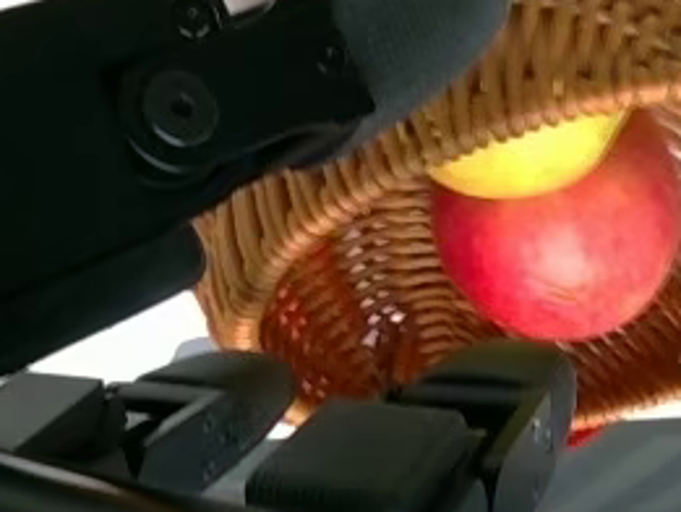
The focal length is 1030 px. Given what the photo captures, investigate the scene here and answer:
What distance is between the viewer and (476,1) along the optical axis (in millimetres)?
111

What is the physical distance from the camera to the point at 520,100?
0.612ft

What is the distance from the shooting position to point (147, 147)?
0.282 ft

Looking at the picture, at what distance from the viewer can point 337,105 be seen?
0.10m

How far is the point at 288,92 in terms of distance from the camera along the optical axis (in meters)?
0.09

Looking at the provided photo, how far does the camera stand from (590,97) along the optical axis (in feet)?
0.61

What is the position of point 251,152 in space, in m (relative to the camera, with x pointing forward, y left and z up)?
(0.093, 0.008, 0.009)

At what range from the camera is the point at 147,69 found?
0.285 feet

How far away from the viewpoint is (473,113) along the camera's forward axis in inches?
7.42

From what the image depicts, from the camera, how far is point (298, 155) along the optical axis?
0.322ft
